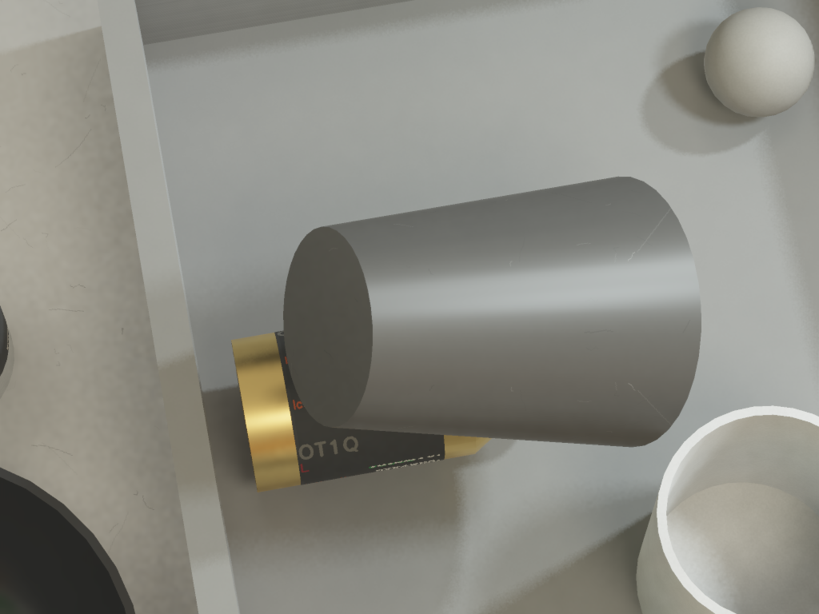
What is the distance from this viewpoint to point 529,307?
2.783ft

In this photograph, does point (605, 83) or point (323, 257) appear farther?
point (605, 83)

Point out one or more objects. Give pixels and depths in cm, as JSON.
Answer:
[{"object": "ball", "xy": [759, 61], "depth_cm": 98.8}]

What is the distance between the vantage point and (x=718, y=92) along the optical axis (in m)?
1.002

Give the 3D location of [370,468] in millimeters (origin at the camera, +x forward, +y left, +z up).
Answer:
(945, 13, -55)

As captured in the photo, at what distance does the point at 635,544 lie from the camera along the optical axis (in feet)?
3.165

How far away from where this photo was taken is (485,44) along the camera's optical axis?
1.031 m

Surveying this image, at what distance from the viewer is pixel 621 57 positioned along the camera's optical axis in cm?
103.0

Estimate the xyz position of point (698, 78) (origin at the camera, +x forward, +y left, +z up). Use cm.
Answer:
(102.7, -10.7, 8.4)

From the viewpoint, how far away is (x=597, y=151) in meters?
1.017

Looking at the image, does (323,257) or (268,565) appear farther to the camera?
(268,565)

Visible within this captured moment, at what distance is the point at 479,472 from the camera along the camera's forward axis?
3.193 ft

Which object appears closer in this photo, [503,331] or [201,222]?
[503,331]

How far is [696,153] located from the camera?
1.017 metres

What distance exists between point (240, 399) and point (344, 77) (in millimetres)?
131

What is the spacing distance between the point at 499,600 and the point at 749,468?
0.318 feet

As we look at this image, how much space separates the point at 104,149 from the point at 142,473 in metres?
0.125

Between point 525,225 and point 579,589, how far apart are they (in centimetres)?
15.8
